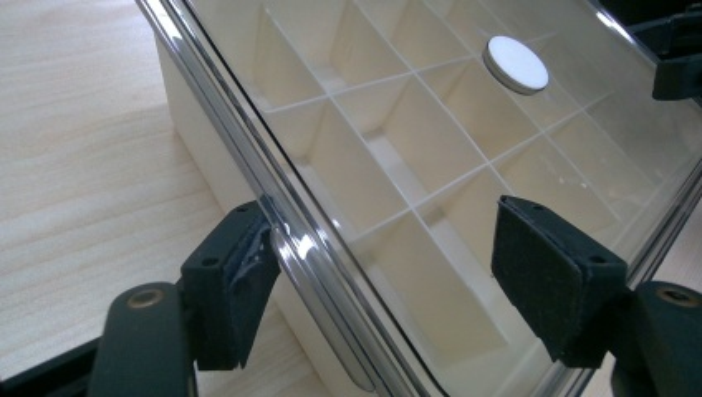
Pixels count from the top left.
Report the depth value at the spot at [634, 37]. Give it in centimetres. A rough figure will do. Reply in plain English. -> Roughly 25 centimetres from the viewpoint.
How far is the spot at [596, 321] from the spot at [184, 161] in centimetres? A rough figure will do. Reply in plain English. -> Approximately 17 centimetres.
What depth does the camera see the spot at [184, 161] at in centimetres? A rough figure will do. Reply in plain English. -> That's 18 centimetres.
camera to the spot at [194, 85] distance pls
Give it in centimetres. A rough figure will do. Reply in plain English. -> It's about 9 centimetres away.
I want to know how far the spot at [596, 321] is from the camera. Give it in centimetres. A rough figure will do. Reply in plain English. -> That's 7 centimetres.
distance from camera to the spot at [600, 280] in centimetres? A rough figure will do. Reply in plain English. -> Estimated at 7 centimetres.
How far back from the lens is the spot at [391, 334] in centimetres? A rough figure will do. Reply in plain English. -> It's roughly 8 centimetres from the lens.
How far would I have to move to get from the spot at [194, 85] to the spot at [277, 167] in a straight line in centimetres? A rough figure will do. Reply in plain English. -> approx 3 centimetres
